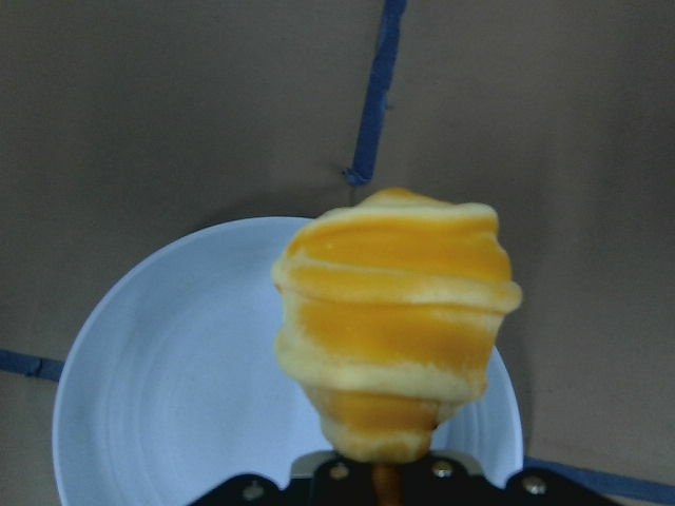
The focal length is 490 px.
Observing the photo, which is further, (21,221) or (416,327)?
(21,221)

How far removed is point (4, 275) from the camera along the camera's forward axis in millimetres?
235

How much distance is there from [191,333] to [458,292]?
0.511 ft

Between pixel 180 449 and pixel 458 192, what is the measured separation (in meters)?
0.177

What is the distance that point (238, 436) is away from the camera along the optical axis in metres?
0.231

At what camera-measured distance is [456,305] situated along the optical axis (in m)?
0.109

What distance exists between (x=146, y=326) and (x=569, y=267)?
0.194 metres

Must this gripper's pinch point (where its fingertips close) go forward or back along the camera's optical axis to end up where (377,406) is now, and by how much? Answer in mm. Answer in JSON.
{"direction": "back", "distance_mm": 55}

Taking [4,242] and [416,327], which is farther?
[4,242]

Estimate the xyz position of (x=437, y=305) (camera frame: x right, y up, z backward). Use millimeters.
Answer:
(21, -11, -107)

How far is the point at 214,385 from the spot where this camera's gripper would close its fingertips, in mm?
100

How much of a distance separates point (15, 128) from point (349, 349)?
214mm

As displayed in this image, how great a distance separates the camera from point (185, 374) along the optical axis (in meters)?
0.230

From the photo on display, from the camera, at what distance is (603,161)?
22.1 cm

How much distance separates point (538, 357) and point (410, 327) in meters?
0.147

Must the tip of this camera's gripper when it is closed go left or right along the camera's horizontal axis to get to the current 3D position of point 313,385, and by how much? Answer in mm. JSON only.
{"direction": "left", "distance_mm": 18}

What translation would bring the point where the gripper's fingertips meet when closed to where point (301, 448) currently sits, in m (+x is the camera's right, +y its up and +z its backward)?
(-0.030, -0.034, -0.069)

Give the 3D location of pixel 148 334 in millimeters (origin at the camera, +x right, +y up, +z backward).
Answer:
(-88, -37, -225)

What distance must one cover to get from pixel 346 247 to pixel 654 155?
18.2 centimetres

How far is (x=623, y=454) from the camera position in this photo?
228 mm

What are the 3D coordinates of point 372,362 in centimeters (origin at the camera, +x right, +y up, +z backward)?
(0.7, -2.3, -10.4)

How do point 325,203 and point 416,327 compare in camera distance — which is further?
point 325,203

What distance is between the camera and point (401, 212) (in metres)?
0.112

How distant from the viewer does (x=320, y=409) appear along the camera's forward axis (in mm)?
114

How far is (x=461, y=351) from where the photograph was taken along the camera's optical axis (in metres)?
0.109
